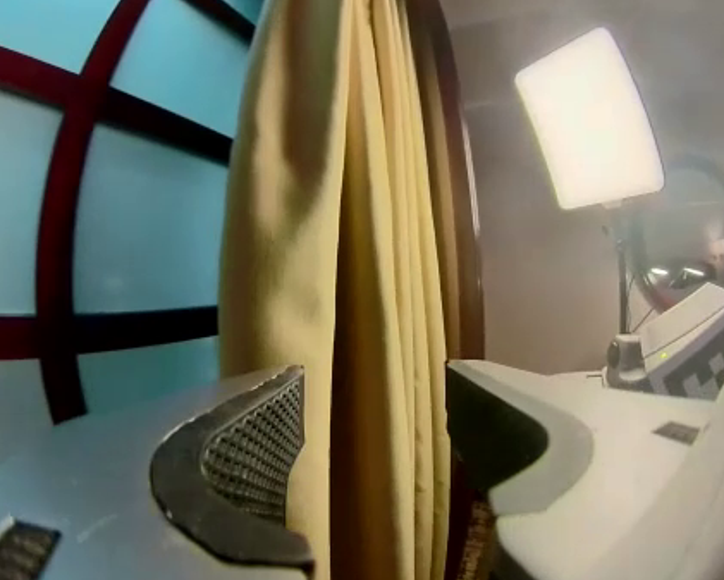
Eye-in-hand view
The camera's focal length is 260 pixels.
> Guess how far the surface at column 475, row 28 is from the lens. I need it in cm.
About 96.8 centimetres.
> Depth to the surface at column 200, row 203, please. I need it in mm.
About 316 millimetres.
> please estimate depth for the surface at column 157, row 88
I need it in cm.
About 22.7 centimetres.
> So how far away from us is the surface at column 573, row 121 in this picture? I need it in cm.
About 45.3 centimetres.
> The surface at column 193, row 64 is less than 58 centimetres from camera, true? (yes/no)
Yes.
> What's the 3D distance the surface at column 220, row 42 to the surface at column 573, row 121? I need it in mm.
About 812 millimetres.
